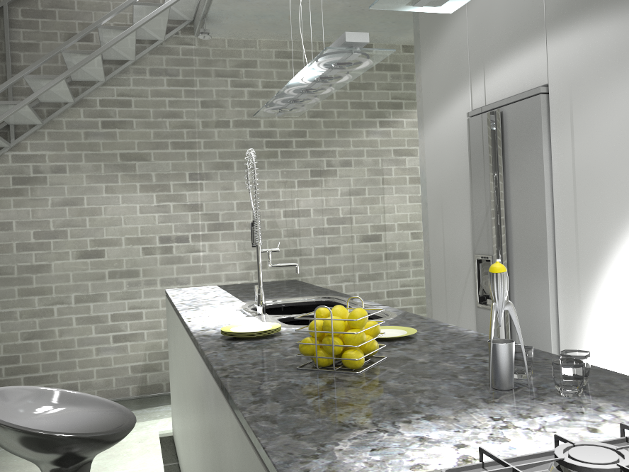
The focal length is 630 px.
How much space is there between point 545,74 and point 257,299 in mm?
1892

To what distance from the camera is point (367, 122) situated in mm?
5758

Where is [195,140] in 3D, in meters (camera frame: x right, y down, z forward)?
(-1.01, -0.81, 5.32)

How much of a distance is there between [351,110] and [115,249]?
2.40 meters

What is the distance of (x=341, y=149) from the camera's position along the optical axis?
5.69 meters

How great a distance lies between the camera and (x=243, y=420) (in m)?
1.31

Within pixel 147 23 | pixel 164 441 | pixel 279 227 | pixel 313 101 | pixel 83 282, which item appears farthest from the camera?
pixel 279 227

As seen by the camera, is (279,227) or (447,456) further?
(279,227)

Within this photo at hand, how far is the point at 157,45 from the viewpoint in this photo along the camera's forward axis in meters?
5.18

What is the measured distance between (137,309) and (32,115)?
67.6 inches

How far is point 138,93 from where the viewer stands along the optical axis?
5.19 m

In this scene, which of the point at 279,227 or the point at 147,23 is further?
the point at 279,227

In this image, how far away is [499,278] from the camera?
1.40 m

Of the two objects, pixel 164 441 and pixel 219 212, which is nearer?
pixel 164 441

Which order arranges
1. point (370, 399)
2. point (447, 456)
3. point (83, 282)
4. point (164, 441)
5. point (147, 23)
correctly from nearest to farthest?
1. point (447, 456)
2. point (370, 399)
3. point (164, 441)
4. point (147, 23)
5. point (83, 282)

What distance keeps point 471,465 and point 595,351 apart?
92.3 inches

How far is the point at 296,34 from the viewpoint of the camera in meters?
5.39

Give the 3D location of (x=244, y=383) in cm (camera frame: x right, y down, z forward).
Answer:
(-18, 37, 158)

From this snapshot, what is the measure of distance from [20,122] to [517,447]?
15.4 ft

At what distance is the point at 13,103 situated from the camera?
4.13 meters

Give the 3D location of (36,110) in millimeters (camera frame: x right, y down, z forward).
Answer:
(-2199, -989, 4969)

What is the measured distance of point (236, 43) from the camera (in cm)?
541

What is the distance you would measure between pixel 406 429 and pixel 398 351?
69 cm
